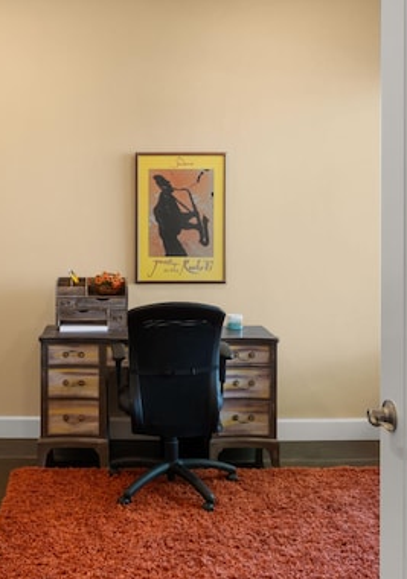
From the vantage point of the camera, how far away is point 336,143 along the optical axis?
473cm

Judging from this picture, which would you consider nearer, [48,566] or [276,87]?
[48,566]

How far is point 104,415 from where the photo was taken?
160 inches

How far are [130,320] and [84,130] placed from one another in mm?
1737

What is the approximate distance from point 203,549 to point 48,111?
112 inches

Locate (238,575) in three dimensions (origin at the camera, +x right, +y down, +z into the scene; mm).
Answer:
(121, 1056, 2793)

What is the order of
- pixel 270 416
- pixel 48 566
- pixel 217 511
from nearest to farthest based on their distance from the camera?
pixel 48 566, pixel 217 511, pixel 270 416

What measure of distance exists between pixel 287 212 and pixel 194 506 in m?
2.04

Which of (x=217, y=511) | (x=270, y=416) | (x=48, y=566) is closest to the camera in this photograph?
(x=48, y=566)

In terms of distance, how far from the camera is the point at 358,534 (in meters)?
3.25

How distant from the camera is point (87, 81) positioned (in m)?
4.58

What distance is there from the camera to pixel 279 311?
4.76 m

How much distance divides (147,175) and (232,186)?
1.79ft

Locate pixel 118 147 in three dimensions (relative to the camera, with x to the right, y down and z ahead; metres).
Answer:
(-0.55, -0.91, 4.62)

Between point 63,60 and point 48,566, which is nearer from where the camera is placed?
point 48,566

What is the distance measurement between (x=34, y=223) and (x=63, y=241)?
220 mm

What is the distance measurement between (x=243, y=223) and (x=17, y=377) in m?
1.75

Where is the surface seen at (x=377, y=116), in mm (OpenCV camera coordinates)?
(1077, -1094, 4715)

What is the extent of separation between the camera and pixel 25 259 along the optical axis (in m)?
4.61

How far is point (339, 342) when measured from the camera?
4806 millimetres

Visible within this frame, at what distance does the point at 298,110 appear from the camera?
4693mm

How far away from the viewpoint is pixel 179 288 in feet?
15.4
